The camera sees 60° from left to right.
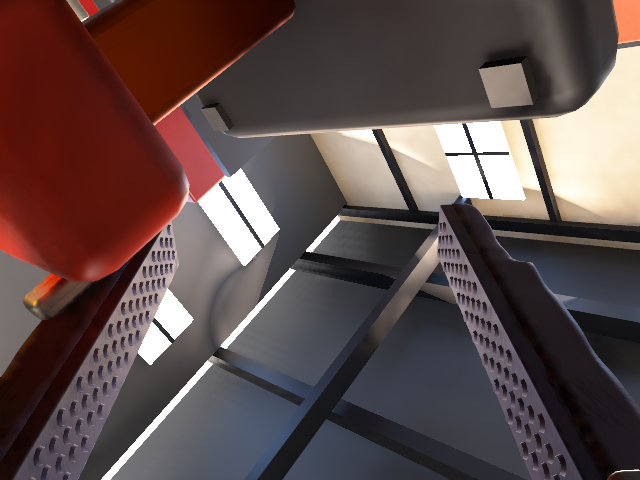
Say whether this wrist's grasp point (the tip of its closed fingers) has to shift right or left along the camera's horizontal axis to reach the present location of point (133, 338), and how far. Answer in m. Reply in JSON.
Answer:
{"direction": "left", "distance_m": 0.039}

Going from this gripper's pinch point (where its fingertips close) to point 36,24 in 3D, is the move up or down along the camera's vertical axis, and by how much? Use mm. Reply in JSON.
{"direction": "up", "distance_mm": 32}

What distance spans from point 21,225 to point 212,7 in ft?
0.214

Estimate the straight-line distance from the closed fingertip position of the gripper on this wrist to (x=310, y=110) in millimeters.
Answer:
40

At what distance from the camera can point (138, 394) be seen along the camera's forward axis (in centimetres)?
498.1

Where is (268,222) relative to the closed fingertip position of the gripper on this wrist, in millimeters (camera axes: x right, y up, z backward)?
(-527, 179, -5575)

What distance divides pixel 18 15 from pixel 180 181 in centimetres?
3.8

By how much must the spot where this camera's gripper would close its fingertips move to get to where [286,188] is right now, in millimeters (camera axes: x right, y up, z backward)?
(-351, 544, -5730)

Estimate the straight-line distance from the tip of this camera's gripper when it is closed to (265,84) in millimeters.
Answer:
53

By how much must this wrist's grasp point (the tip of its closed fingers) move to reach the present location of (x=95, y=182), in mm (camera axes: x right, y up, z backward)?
(-35, 8, 72)

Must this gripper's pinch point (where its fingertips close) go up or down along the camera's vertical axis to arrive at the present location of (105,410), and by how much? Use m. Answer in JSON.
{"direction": "down", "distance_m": 0.035}

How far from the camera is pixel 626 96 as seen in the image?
11.934 feet

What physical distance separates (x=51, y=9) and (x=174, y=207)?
39 millimetres

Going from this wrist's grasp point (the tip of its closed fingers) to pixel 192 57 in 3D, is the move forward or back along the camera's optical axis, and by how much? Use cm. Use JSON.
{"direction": "back", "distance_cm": 4.4}

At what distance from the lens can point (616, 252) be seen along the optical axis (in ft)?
14.804

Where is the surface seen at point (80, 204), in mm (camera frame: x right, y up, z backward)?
(-41, 6, -95)

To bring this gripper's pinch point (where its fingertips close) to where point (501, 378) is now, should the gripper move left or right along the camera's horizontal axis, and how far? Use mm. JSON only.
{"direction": "right", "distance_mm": 40}

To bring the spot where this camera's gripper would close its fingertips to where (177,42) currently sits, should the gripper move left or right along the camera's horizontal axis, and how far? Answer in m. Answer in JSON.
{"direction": "left", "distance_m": 0.027}

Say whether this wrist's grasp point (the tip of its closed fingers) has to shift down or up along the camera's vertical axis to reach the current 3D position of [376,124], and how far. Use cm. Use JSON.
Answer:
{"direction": "up", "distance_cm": 3.3}

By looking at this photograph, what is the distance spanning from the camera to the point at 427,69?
13.7 cm
